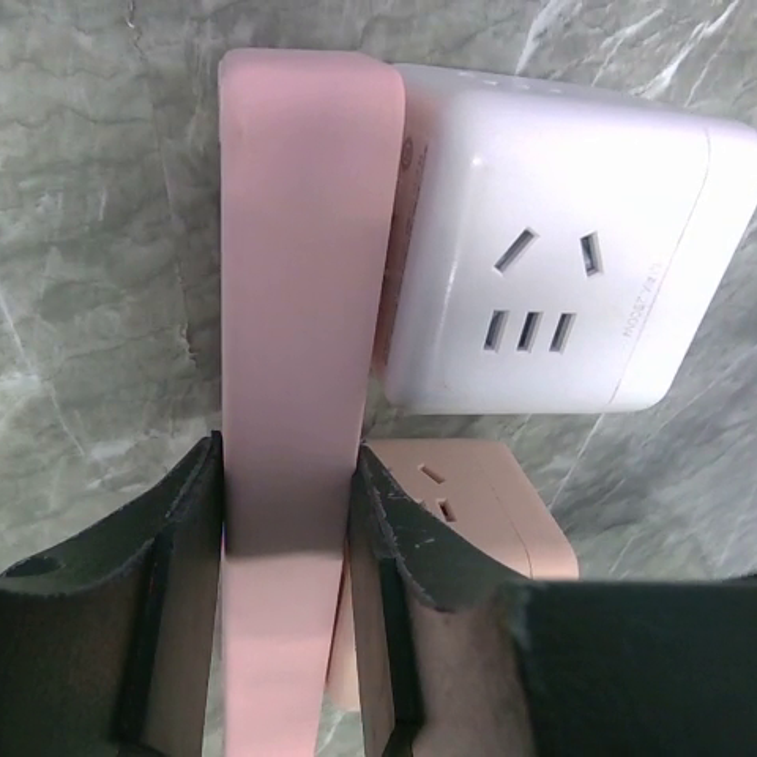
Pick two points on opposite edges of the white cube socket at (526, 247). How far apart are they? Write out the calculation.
True size ≈ 6.2 cm
Opposite edges: (392, 237), (727, 264)
Size in pixels = √((727 - 392)² + (264 - 237)²) = 336 px
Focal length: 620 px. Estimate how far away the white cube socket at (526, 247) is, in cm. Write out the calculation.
Depth = focal length × true size / size in pixels = 620 × 6.2 / 336 = 11.4 cm
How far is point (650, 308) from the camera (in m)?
0.114
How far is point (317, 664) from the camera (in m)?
0.161
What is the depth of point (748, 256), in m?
0.220
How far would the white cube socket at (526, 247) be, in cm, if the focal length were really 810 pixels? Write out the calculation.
Depth = focal length × true size / size in pixels = 810 × 6.2 / 336 = 14.9 cm
